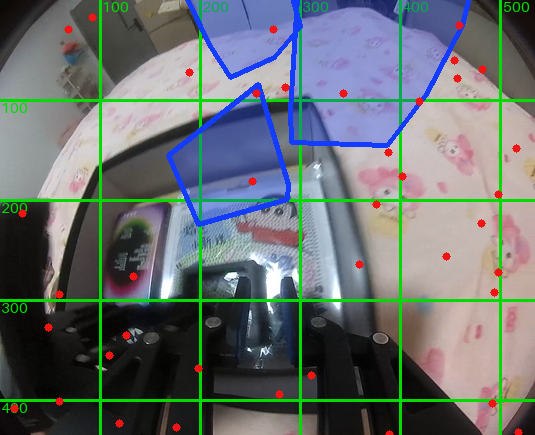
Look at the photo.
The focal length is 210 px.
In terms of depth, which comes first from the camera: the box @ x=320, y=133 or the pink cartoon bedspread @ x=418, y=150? The closer one is the box.
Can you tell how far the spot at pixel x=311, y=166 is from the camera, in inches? Roughly 8.6 in.
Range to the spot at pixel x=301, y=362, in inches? Maybe 2.6 in.
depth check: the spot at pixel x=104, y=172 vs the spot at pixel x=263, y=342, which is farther I'd go with the spot at pixel x=104, y=172.
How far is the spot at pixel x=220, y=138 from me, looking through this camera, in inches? Around 8.2 in.
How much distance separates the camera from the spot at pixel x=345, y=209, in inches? Estimated at 4.9 in.
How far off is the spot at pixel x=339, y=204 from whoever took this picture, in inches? Roughly 5.6 in from the viewpoint.
